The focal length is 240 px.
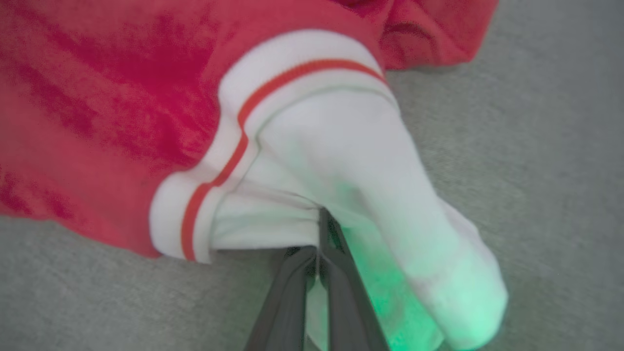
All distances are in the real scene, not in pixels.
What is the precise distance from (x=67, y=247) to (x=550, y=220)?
0.727ft

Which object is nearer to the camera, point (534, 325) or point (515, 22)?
point (534, 325)

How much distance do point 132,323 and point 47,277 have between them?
0.044m

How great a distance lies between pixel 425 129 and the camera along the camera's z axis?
0.117 m

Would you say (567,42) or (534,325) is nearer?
(534,325)

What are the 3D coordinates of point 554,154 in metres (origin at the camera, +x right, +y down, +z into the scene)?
(0.125, -0.011, 0.118)

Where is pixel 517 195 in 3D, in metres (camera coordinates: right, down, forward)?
(0.099, 0.010, 0.112)

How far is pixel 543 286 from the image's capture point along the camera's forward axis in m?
0.105

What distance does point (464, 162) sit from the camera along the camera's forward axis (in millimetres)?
114

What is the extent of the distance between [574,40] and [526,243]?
13.6 centimetres

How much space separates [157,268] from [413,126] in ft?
0.435

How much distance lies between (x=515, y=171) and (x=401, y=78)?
72 millimetres

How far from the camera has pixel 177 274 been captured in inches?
3.95

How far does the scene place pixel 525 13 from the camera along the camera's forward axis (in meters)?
0.140

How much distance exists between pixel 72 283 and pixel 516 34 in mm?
260

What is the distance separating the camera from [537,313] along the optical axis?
103 millimetres

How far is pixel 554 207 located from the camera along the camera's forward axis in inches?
4.40

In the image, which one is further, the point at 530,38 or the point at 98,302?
the point at 530,38

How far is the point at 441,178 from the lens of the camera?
112 mm

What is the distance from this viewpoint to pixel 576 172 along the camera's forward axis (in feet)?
0.381

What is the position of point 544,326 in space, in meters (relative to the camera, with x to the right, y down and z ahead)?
(0.106, 0.069, 0.102)
